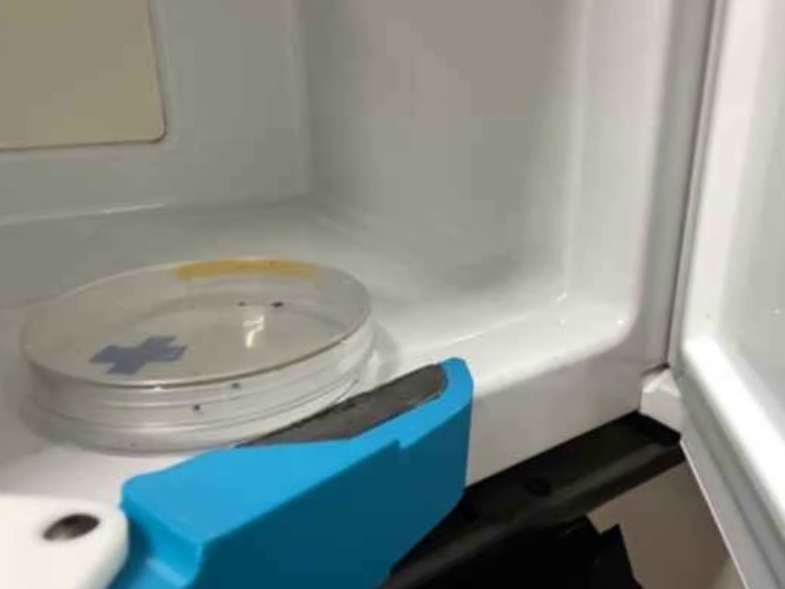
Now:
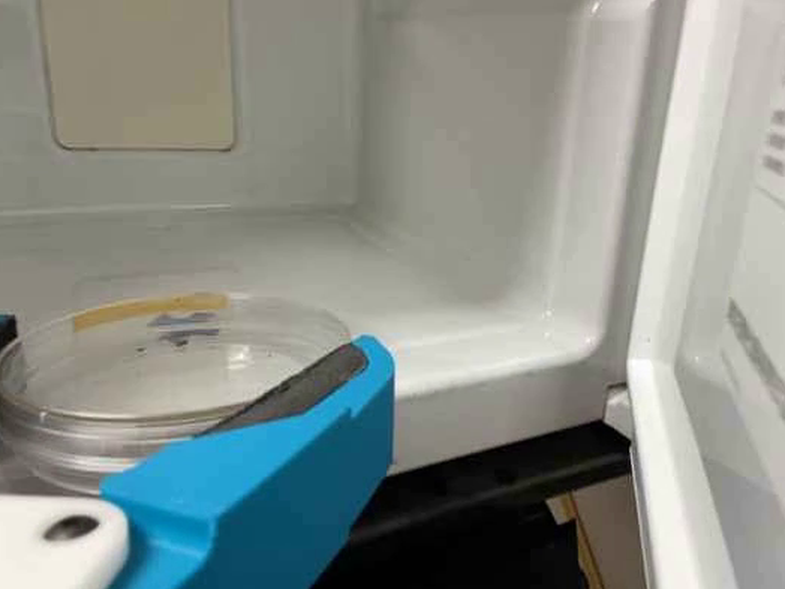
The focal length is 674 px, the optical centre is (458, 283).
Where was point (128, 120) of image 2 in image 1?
[33, 113]
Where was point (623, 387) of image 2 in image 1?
[660, 370]
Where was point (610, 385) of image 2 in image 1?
[645, 371]
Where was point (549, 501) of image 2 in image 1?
[594, 510]
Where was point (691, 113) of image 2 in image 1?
[742, 42]
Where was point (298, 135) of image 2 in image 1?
[237, 119]
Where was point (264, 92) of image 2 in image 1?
[193, 70]
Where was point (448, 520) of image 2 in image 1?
[485, 551]
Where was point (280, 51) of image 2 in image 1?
[208, 22]
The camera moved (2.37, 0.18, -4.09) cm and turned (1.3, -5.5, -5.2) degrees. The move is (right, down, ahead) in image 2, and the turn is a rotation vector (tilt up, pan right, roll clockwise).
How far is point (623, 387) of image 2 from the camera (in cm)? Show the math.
In image 1: (660, 370)
Lens distortion: small
Corrected for the turn = (660, 370) rotated by (-1.3, 5.5, 5.2) degrees = (724, 410)
Shift in x = 724 - 623 = 101 px
Pixels from centre = 724 - 458 = 266 px
Depth = (focal length × move right - pixels from centre × move ahead) / shift = (674 × 2.37 - 266 × (-4.09)) / 101 = (1597.38 - (-1087.94)) / 101 = 2685.32 / 101 = 26.6 cm
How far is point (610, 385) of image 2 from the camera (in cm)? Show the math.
In image 1: (645, 371)
Lens distortion: small
Corrected for the turn = (645, 371) rotated by (-1.3, 5.5, 5.2) degrees = (708, 410)
Shift in x = 708 - 610 = 98 px
Pixels from centre = 708 - 458 = 250 px
Depth = (focal length × move right - pixels from centre × move ahead) / shift = (674 × 2.37 - 250 × (-4.09)) / 98 = (1597.38 - (-1022.5)) / 98 = 2619.88 / 98 = 26.7 cm
